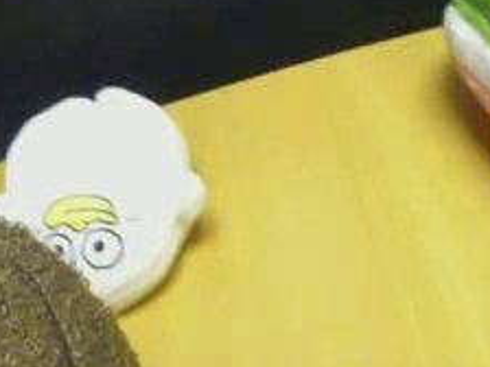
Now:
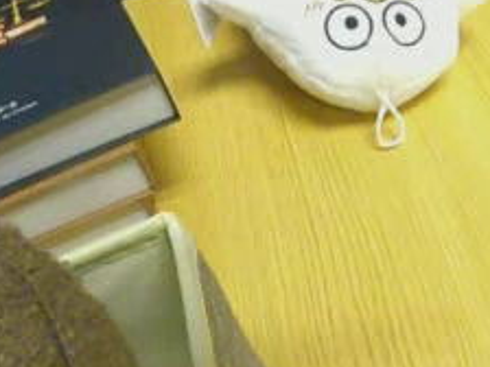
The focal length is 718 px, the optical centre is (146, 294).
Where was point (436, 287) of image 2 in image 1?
out of view
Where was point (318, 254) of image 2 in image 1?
out of view
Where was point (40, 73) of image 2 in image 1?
out of view
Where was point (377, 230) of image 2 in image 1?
out of view
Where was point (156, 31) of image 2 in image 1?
out of view
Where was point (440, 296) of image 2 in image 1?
out of view
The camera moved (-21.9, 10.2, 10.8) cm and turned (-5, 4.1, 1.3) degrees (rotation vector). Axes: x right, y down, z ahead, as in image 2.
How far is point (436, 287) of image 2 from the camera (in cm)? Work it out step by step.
In image 1: out of view, so can't triangulate
Estimated depth ~ 36.6 cm
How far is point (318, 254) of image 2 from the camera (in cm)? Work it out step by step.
In image 1: out of view, so can't triangulate
Estimated depth ~ 40.6 cm
